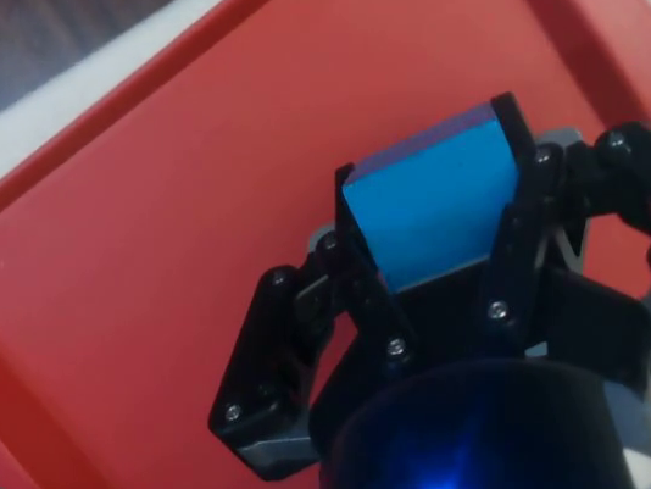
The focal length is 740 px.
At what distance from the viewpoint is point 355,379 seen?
152mm

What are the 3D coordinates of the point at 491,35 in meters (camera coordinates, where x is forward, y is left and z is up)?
(0.312, -0.069, 0.087)

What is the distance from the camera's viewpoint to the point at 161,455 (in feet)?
1.337

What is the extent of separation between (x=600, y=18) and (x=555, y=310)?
17.5 centimetres

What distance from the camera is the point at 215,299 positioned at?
1.220 feet

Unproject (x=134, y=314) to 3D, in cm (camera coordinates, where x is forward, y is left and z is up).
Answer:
(38.2, 9.8, -3.6)

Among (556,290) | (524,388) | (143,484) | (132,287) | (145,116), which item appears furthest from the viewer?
(143,484)

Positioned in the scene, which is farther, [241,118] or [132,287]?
[132,287]

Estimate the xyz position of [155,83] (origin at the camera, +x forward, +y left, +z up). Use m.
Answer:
(0.337, 0.076, 0.072)

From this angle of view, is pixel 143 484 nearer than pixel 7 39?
No

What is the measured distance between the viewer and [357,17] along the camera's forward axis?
1.046 ft

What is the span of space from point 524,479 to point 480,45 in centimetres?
24.1

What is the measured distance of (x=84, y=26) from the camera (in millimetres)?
372

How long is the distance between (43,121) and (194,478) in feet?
0.670

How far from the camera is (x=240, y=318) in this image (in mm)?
374

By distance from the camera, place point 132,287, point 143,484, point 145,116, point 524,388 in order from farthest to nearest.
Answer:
point 143,484, point 132,287, point 145,116, point 524,388

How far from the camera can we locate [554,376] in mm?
120

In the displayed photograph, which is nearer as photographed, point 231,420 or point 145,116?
point 231,420

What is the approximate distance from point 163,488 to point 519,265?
1.058ft

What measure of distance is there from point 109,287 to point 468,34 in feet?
0.699

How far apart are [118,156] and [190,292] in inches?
2.93

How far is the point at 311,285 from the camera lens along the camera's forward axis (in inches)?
7.65

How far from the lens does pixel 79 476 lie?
1.332 feet
